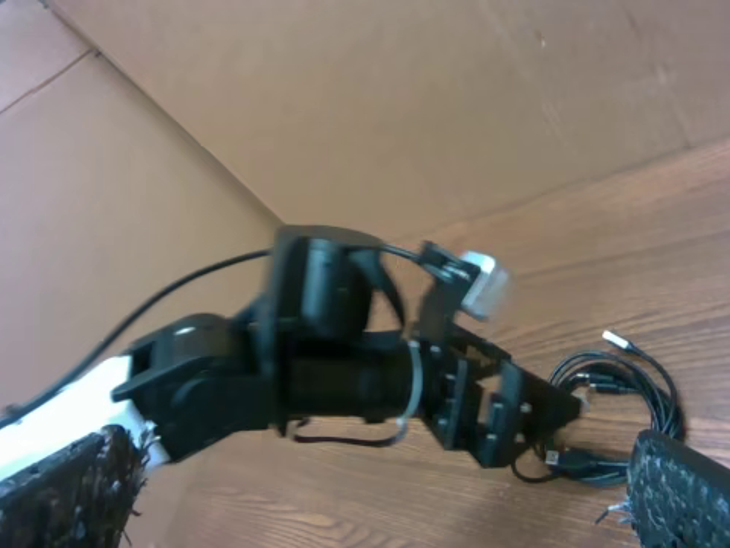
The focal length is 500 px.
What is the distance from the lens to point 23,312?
34.57 inches

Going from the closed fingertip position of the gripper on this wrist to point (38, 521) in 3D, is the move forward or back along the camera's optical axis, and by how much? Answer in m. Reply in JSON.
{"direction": "back", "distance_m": 0.026}

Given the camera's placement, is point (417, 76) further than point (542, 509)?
Yes

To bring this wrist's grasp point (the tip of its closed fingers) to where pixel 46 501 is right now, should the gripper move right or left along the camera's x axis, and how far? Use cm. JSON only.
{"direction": "left", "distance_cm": 4.9}

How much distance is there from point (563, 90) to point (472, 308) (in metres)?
0.438

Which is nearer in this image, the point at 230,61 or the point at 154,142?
the point at 230,61

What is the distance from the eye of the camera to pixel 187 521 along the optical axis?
3.017 ft

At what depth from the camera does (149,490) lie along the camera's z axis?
0.952 metres

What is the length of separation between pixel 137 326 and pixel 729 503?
1049 mm

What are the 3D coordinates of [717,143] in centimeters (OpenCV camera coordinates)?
(44.5, -16.4, 59.4)

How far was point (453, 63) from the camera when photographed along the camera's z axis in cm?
67.1

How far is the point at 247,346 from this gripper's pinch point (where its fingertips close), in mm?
231

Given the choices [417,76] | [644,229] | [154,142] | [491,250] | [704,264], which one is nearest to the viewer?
[704,264]

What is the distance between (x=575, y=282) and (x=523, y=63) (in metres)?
0.293

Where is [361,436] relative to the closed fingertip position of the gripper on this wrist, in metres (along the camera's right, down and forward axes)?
(-0.009, 0.204, 0.632)

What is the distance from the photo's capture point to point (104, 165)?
3.333 ft

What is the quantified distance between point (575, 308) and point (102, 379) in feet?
1.668

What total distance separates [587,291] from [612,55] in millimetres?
288

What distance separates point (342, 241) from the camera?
30.5 cm

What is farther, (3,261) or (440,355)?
(3,261)

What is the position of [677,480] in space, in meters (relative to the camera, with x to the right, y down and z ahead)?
(0.051, 0.034, 0.078)

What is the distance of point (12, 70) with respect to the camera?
948 mm

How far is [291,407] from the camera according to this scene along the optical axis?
1.018 ft

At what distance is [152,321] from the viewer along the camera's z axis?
100.9cm

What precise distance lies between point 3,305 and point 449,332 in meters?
0.837

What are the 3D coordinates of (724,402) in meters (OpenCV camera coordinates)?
(0.316, 0.113, 0.414)

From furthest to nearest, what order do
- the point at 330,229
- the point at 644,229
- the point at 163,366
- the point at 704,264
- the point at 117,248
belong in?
the point at 117,248, the point at 644,229, the point at 704,264, the point at 330,229, the point at 163,366
